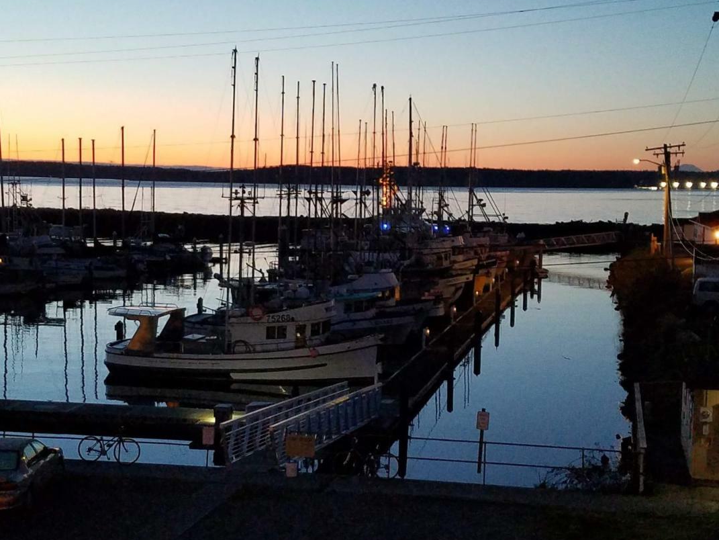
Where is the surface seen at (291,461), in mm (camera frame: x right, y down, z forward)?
(-1385, 3863, 17753)

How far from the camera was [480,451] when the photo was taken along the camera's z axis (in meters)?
21.9

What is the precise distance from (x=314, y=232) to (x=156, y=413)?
36.0 metres

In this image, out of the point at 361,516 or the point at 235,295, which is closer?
the point at 361,516

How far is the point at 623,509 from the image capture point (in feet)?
48.3

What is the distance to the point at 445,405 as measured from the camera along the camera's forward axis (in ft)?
113

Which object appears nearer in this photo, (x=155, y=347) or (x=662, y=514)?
(x=662, y=514)

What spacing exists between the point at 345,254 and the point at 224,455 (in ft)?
118

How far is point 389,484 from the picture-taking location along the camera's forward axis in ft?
52.8

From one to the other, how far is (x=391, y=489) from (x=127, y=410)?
13.1 meters

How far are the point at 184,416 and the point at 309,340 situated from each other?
912 cm

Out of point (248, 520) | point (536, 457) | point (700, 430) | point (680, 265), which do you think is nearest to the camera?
point (248, 520)

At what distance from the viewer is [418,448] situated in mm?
28582

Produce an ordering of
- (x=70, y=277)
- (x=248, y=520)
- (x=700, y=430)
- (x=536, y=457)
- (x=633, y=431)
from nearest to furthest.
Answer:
(x=248, y=520) < (x=700, y=430) < (x=633, y=431) < (x=536, y=457) < (x=70, y=277)

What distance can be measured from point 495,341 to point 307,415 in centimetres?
2964

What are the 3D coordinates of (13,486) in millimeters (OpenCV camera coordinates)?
(-5491, 3433, 13962)

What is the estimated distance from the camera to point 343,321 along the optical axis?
1600 inches

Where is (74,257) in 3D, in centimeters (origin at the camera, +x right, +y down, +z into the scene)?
(-2517, -109, 7789)

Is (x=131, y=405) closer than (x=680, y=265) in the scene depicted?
Yes

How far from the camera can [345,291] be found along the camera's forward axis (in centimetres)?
4344

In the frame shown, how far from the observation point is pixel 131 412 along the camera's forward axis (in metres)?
26.3

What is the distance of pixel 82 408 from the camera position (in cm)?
2654

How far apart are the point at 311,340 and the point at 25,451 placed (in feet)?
66.1
